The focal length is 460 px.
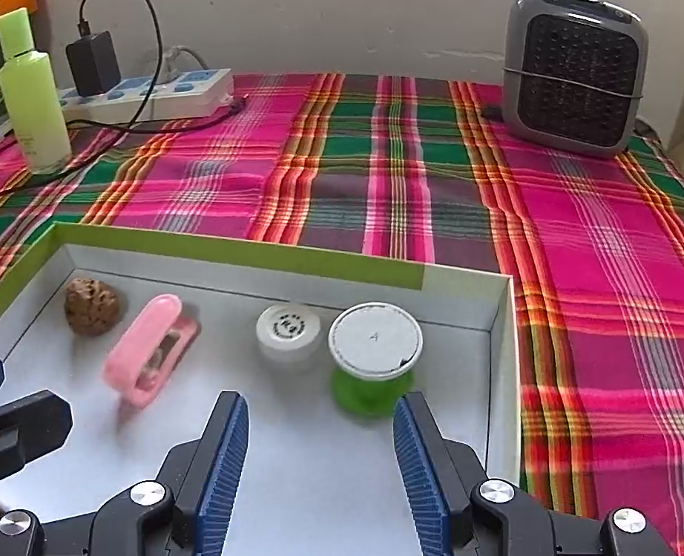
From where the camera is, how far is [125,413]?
0.17 m

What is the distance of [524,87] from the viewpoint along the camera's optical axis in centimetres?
32.1

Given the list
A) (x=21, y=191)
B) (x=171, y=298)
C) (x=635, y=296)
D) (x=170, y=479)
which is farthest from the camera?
(x=21, y=191)

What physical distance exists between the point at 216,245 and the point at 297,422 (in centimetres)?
8.9

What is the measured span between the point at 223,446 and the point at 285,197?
0.21 m

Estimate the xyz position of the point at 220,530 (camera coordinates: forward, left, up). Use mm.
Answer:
(77, 23, -49)

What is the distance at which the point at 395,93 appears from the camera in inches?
17.00

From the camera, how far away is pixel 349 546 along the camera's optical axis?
137 millimetres

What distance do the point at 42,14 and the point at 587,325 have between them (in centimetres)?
77.2

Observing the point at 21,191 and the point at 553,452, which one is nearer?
the point at 553,452

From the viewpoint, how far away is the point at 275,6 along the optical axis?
501 millimetres

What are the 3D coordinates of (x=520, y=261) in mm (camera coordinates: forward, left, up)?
(241, -99, 9)

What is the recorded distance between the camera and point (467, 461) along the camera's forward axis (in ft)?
0.29

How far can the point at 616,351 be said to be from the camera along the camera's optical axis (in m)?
0.20

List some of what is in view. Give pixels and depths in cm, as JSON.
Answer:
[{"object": "green spool", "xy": [369, 361], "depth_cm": 15.7}]

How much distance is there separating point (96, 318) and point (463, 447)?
0.571 ft

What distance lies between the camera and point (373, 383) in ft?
0.56

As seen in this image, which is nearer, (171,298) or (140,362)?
(140,362)
